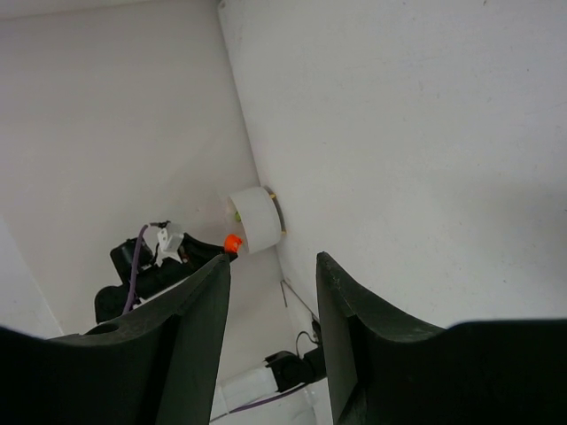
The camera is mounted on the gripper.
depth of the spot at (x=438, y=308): 0.367 m
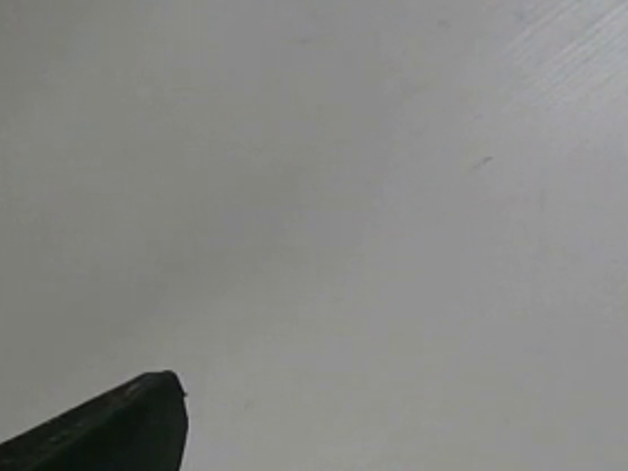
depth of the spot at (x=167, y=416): 0.151 m
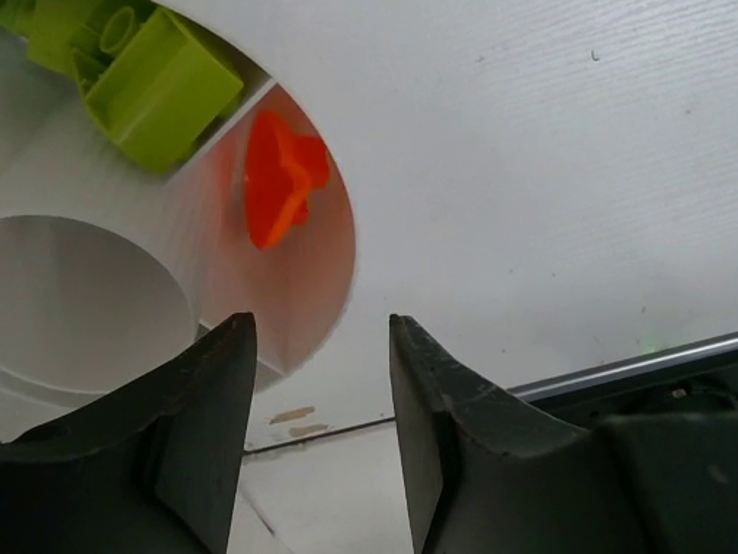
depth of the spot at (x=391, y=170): 0.253 m
